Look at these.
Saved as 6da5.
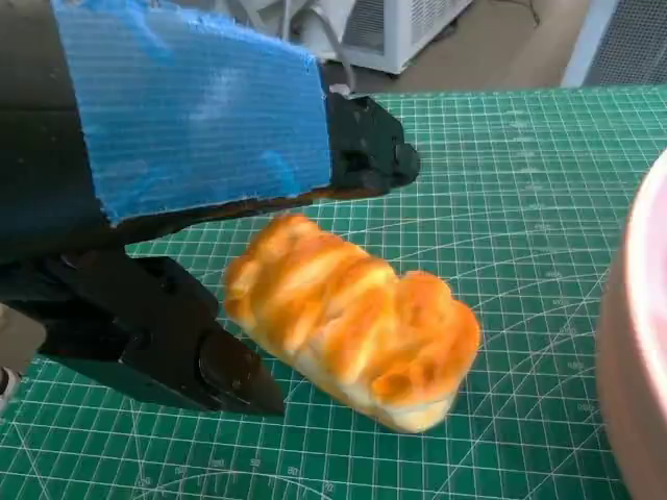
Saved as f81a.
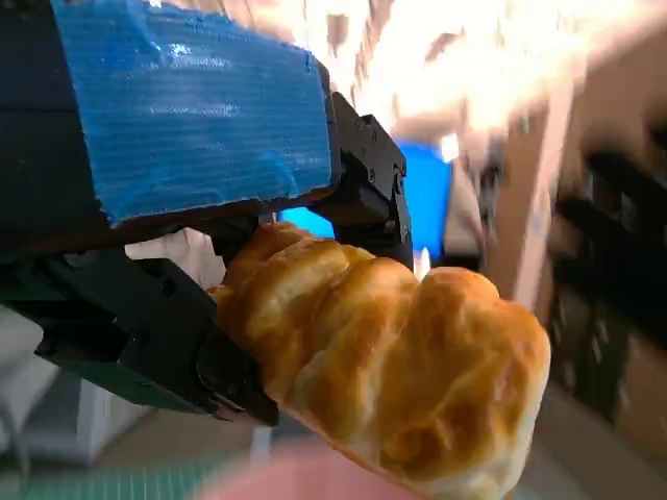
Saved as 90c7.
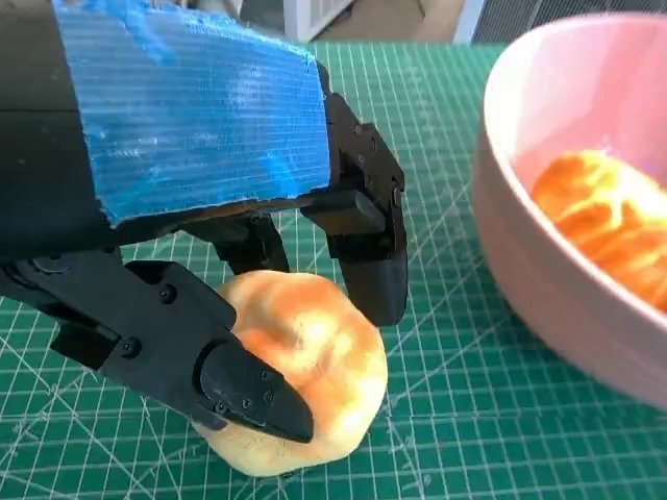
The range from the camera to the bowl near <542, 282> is 13.3 centimetres.
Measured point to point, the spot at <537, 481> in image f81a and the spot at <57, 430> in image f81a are 186.8 centimetres apart.
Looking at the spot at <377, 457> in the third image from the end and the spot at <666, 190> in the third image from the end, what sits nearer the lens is the spot at <666, 190> in the third image from the end.
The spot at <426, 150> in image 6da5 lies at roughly 26.4 centimetres from the camera.
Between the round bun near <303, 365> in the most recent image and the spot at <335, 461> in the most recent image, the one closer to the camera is the round bun near <303, 365> in the most recent image.
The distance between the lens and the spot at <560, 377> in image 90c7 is 18.9 centimetres.
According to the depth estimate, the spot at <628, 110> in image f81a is 253.6 centimetres from the camera.
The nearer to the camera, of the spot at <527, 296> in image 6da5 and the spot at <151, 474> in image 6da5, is the spot at <151, 474> in image 6da5.
